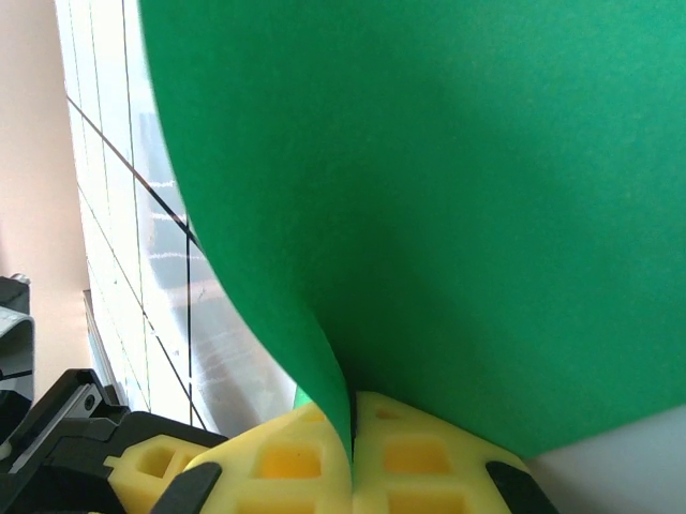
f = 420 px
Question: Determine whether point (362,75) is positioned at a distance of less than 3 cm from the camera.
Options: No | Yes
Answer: No

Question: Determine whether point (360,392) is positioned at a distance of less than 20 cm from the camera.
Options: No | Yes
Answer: Yes

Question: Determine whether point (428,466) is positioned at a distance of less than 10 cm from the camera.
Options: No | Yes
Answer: Yes

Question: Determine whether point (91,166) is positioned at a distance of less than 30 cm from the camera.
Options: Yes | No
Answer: No

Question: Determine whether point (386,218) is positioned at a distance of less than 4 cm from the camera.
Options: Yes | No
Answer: No

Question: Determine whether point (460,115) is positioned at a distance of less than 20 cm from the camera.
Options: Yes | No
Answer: Yes

